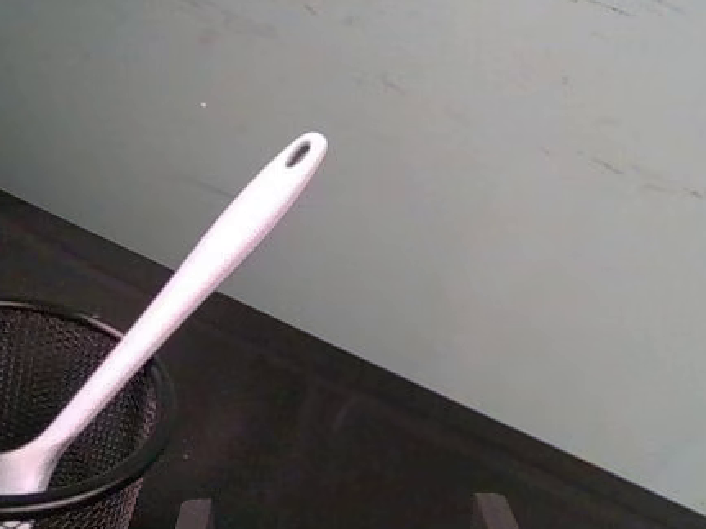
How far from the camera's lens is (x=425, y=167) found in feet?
2.270

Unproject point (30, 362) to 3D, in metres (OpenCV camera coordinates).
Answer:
(-0.108, 0.033, 0.206)

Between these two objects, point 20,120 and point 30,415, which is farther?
point 20,120

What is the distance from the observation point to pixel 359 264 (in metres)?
0.747

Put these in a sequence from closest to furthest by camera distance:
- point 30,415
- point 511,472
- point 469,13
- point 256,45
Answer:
point 30,415
point 511,472
point 469,13
point 256,45

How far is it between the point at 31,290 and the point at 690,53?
0.583 metres

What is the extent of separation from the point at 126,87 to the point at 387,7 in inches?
12.31

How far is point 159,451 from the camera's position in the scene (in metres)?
0.168

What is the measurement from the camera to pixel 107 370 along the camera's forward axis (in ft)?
0.620

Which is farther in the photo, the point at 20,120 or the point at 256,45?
the point at 20,120

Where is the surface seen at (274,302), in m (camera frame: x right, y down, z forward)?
(-0.097, 0.047, 0.788)

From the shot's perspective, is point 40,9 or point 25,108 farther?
point 25,108

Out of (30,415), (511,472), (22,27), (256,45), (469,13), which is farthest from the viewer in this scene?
(22,27)

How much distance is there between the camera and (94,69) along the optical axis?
28.99 inches

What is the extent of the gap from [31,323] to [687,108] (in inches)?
23.97

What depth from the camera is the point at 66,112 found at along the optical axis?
0.763 m

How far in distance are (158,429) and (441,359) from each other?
61.6cm

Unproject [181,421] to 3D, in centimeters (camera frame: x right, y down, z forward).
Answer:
(-9.1, 8.3, 33.2)

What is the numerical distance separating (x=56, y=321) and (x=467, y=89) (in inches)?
21.07

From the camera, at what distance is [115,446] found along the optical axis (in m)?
0.201

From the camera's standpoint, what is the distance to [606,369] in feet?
2.385

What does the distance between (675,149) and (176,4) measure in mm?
528

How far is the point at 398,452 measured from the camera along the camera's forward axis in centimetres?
36.8
